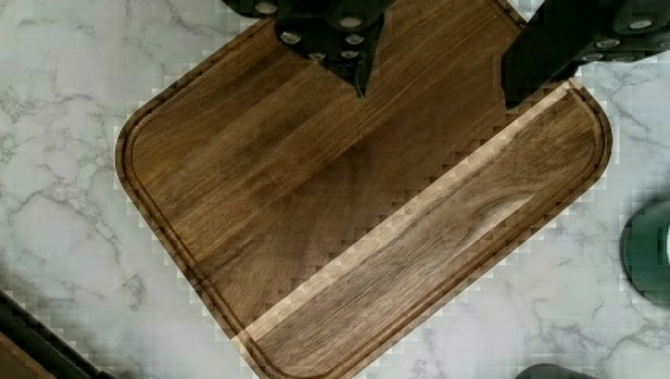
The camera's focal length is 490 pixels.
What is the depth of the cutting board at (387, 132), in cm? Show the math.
True size ≈ 38.1 cm
Edge pixels: (192, 284), (517, 32)
Size in the image = √((517 − 192)² + (284 − 32)²) = 411 px
Depth = focal length × true size ÷ size in the image = 490 × 38.1 ÷ 411 = 45.4 cm
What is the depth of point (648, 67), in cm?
47.3
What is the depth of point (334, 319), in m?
0.43
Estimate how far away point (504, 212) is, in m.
0.44
